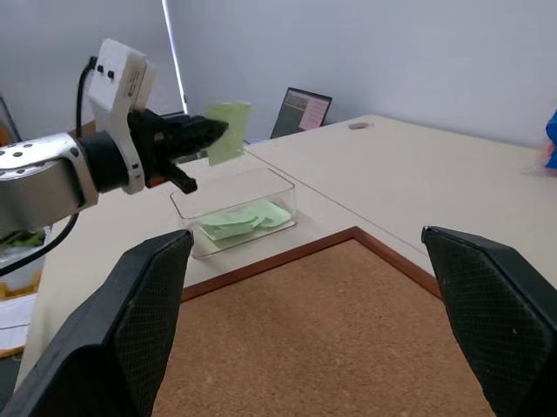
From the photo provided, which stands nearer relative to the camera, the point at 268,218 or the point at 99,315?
the point at 99,315

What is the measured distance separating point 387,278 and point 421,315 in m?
0.052

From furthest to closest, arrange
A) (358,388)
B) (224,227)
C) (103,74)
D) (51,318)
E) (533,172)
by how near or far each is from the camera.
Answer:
(533,172), (224,227), (51,318), (103,74), (358,388)

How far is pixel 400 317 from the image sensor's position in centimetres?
27.6

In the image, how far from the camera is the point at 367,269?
33.7cm

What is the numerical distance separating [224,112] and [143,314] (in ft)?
0.973

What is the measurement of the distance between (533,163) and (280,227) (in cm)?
42.8

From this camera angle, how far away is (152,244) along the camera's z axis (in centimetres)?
8.3

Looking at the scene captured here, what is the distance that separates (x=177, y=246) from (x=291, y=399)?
7.21 inches

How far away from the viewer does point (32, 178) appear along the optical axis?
0.759 feet

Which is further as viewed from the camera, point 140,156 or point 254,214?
point 254,214

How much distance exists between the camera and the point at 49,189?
0.792 ft

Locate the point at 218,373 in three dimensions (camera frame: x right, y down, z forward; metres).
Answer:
(-0.040, 0.121, 0.248)

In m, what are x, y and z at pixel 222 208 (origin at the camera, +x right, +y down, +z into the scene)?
(-0.074, 0.000, 0.498)

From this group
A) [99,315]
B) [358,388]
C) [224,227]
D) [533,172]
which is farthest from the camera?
[533,172]

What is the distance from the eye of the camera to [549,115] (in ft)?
1.894

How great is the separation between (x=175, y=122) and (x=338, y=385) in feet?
0.810

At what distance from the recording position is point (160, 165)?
304mm

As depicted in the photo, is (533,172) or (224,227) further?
(533,172)

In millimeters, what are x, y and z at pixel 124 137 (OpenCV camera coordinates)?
(-117, -56, 268)

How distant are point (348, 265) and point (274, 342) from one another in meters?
0.120

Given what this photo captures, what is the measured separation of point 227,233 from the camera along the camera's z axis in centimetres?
44.2

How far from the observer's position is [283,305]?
30.5 cm
